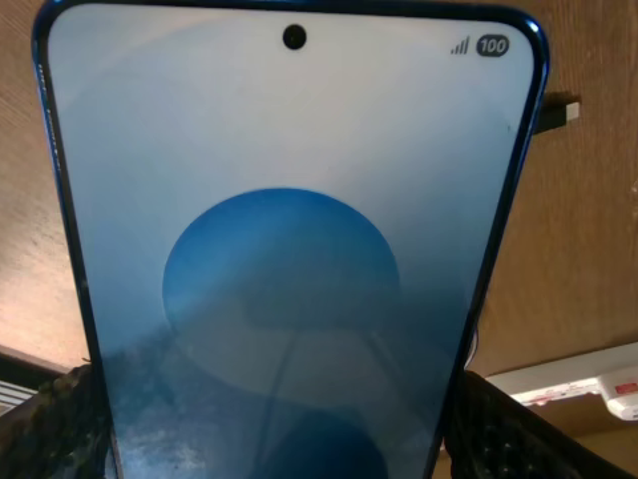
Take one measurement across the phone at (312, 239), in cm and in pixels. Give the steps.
Real size ≈ 7.6 cm
Edges: (68, 239), (499, 239)
Size in the image = 499 - 68 = 431 px
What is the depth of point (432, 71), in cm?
6.4
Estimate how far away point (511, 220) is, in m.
0.264
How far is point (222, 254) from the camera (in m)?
0.077
